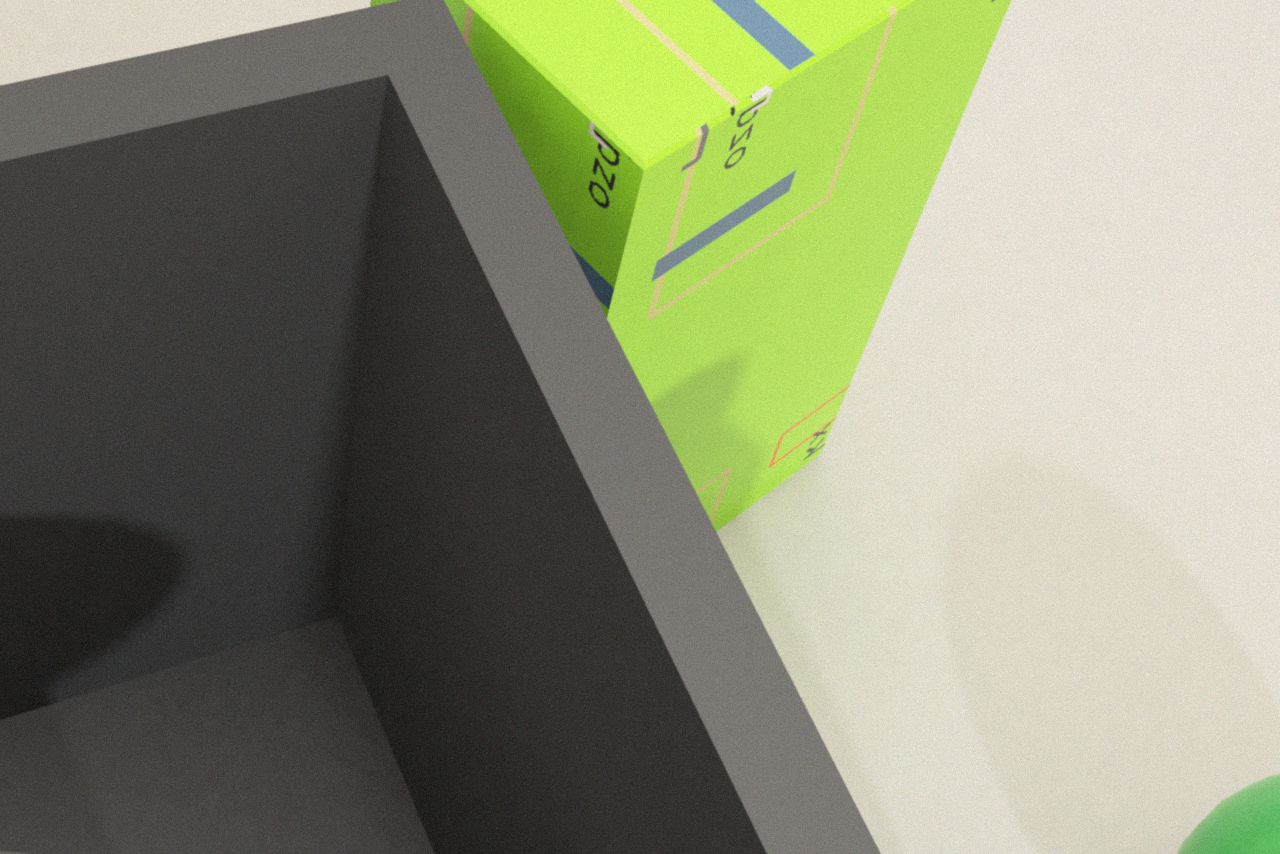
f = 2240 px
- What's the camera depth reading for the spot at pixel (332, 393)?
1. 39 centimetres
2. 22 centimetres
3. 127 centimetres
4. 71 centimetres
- 1
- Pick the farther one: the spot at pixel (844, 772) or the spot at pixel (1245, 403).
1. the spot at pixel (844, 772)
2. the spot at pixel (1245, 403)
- 2
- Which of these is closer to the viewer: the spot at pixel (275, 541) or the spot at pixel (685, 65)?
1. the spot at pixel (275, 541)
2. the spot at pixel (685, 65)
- 2
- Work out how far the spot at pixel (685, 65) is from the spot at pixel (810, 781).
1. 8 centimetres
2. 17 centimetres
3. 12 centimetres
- 3
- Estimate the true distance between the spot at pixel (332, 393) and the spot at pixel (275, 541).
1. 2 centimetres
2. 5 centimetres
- 2
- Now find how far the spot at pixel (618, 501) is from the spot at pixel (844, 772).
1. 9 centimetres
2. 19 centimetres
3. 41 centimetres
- 2
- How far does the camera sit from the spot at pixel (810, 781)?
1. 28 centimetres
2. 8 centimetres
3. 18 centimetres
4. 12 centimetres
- 1
